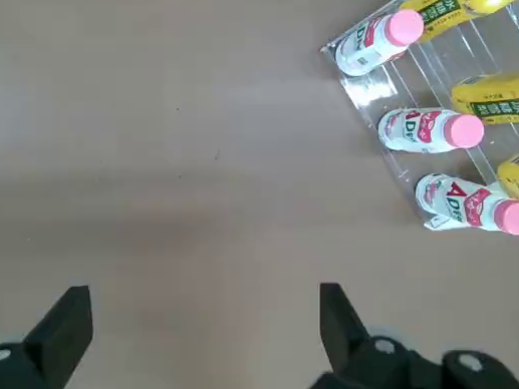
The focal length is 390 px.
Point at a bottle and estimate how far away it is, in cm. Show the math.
Pixel: (379, 41)
Opposite edges: (369, 21), (389, 59)
Apparent size = √((389 − 369)² + (59 − 21)²) = 43 px
True size ≈ 5.5 cm
Depth = focal length × true size ÷ apparent size = 390 × 5.5 ÷ 43 = 49.9 cm
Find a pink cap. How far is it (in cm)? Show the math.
Pixel: (404, 28)
Opposite edges: (385, 27), (423, 27)
Apparent size = 423 − 385 = 38 px
True size ≈ 4.1 cm
Depth = focal length × true size ÷ apparent size = 390 × 4.1 ÷ 38 = 42.1 cm
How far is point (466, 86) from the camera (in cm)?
50.8
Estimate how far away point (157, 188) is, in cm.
65.1
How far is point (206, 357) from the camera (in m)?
0.67
